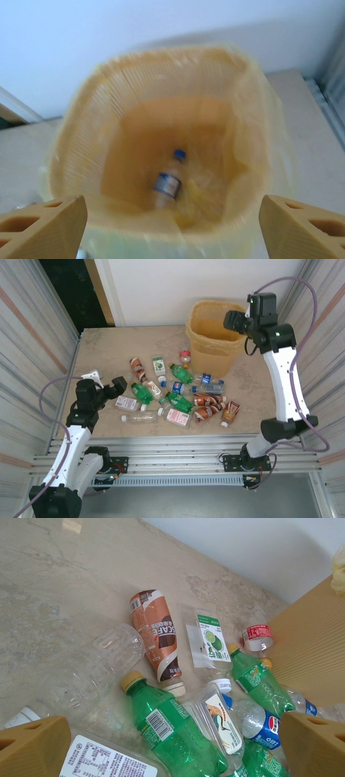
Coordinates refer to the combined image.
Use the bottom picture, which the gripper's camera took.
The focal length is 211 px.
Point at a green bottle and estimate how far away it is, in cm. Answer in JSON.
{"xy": [178, 733], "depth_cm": 22.7}
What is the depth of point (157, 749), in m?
0.231
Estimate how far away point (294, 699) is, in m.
0.413
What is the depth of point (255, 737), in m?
0.327
